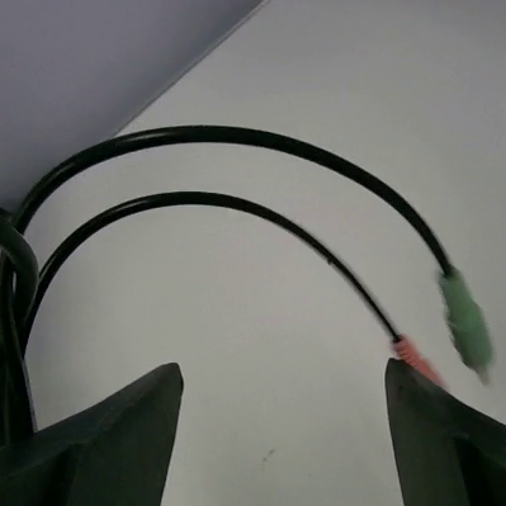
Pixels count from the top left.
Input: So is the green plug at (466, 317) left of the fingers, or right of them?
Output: right
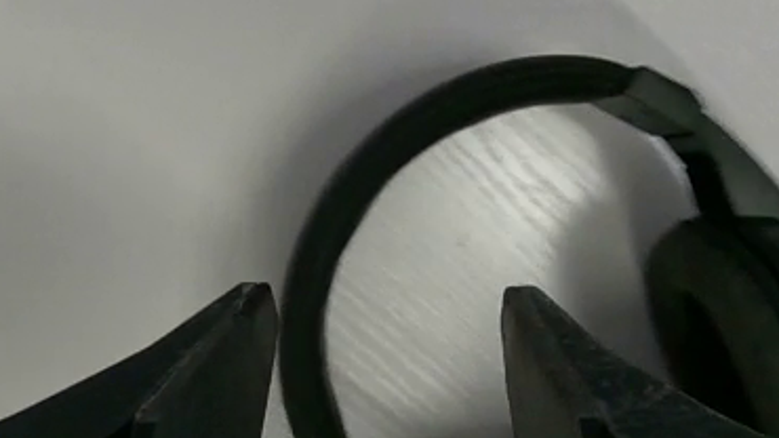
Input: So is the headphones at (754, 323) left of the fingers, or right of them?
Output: right
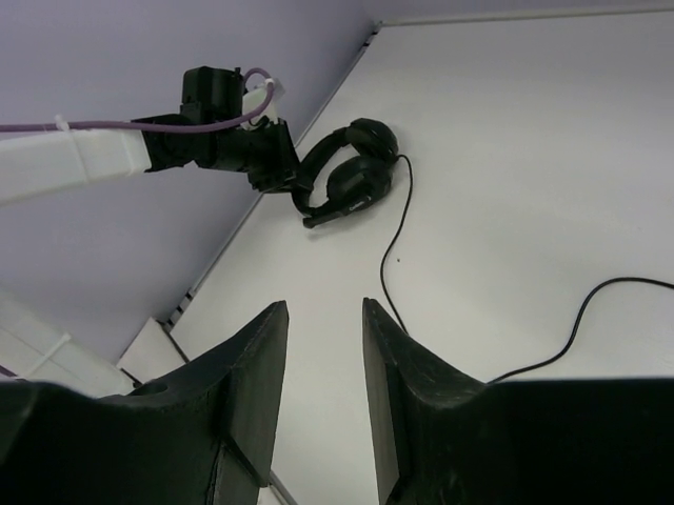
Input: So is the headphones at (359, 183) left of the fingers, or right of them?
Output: right
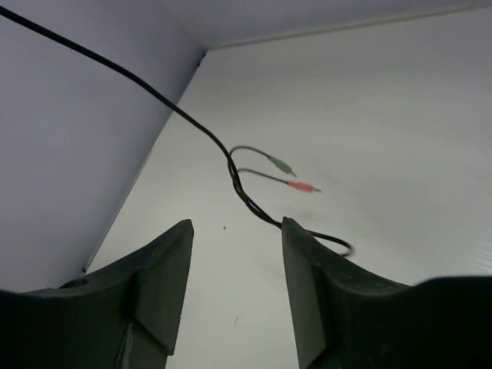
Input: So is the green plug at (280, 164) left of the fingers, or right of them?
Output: right
